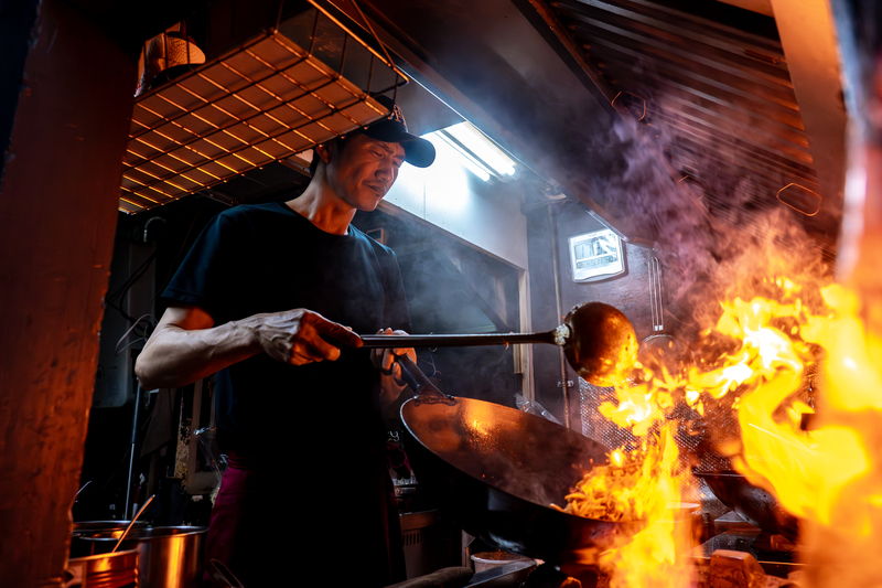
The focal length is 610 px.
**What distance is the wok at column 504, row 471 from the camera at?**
Somewhere near 91.3 centimetres.

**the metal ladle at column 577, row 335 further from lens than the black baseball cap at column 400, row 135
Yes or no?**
No

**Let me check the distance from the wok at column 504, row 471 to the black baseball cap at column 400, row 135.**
roughly 56.2 centimetres

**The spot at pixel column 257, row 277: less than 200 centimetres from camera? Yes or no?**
Yes

